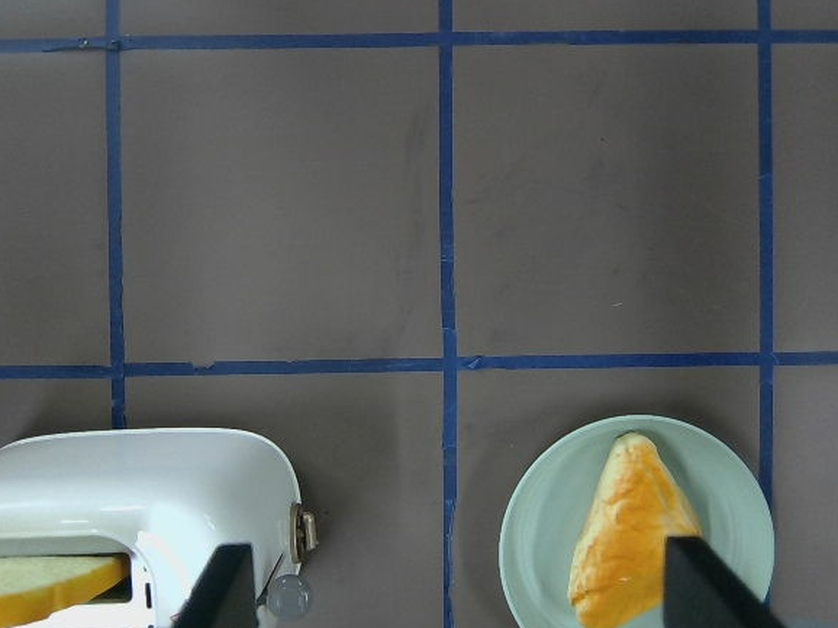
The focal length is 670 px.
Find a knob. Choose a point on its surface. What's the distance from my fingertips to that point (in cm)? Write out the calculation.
Where the fingertips would meet: pixel (455, 558), depth ≈ 16.0 cm
Knob: pixel (286, 595), depth ≈ 35.7 cm
Forward = object depth - fingertip depth = 35.7 - 16.0 = 19.7 cm
Right of the fingertips ≈ -7.7 cm
Down from the fingertips ≈ 9.4 cm
Total distance = √(forward² + right² + down²) = √(19.7² + (-7.7)² + 9.4²) = 23.1 cm
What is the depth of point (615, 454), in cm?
48.2
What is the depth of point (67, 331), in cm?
49.3
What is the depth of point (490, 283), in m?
0.496
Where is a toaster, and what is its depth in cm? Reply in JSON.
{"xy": [128, 483], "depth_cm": 36.0}
